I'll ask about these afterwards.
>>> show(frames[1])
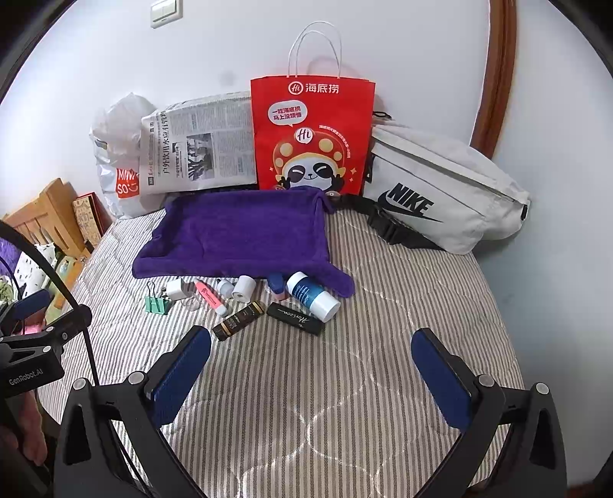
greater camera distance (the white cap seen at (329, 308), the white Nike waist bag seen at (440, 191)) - the white Nike waist bag
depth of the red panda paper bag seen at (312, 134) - 41.1 centimeters
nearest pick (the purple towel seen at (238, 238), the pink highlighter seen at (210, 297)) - the pink highlighter
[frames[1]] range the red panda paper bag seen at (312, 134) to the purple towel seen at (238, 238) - 24.7 centimeters
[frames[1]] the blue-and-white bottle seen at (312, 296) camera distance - 31.1 centimeters
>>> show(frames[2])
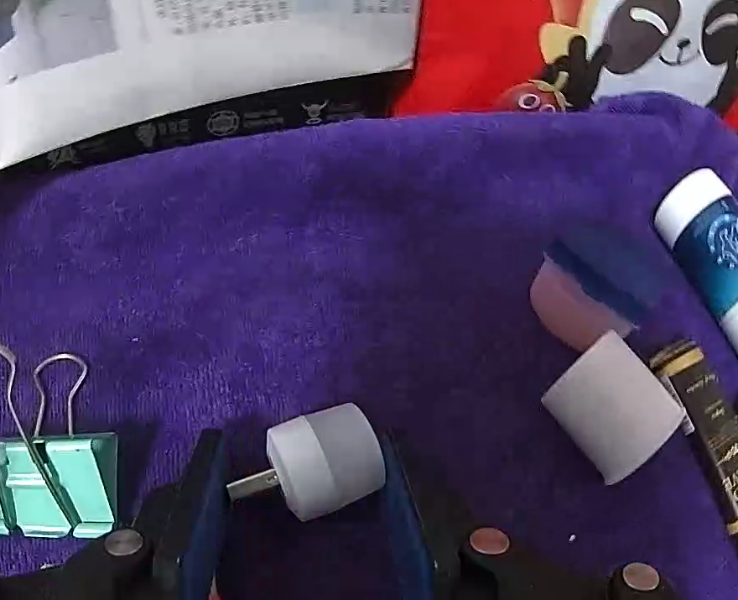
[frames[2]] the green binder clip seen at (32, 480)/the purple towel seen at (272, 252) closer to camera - the green binder clip
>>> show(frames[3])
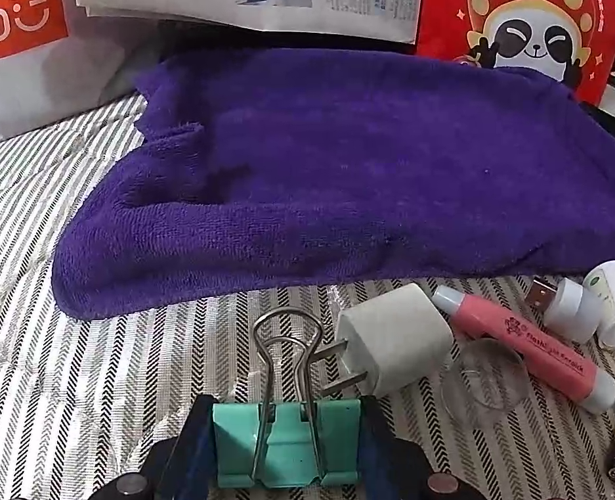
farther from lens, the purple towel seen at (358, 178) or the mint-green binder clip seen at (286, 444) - the purple towel
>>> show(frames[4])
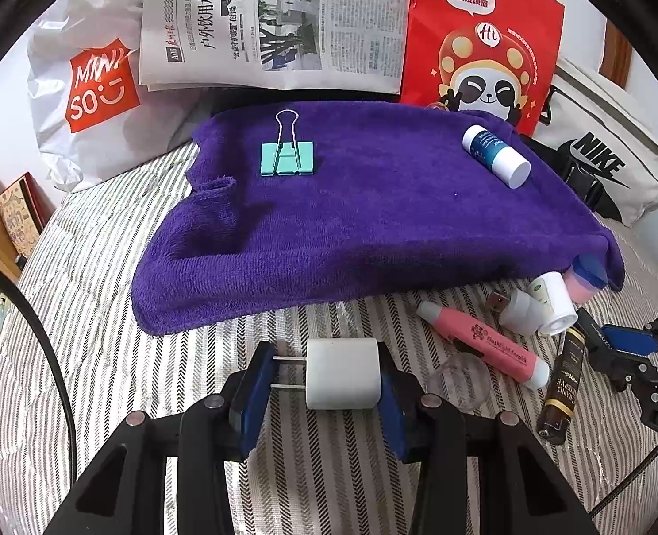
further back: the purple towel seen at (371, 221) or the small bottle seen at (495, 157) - the small bottle
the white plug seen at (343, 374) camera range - 9.4 centimeters
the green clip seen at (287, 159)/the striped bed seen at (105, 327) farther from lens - the green clip
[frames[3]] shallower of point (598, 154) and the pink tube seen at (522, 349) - the pink tube seen at (522, 349)
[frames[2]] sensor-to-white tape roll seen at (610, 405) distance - 11.6 centimeters
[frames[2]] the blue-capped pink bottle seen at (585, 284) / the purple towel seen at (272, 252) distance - 9.2 centimeters
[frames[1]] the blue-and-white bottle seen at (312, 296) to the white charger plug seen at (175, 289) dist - 21.4 centimeters
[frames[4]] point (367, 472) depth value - 8.9 centimeters
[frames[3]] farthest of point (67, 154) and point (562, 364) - point (67, 154)
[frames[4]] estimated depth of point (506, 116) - 27.0 centimeters
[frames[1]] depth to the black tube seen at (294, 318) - 31.5 centimeters
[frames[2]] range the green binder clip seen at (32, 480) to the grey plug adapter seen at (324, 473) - 7.0 centimeters
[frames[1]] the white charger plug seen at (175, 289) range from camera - 32.3 centimeters
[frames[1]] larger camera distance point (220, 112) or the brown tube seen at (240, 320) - point (220, 112)
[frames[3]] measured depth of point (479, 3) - 28.1 centimeters
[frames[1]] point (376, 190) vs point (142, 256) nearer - point (142, 256)
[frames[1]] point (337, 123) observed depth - 39.1 centimeters
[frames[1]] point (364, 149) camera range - 42.6 centimeters
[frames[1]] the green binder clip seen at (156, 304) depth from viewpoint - 31.0 centimeters
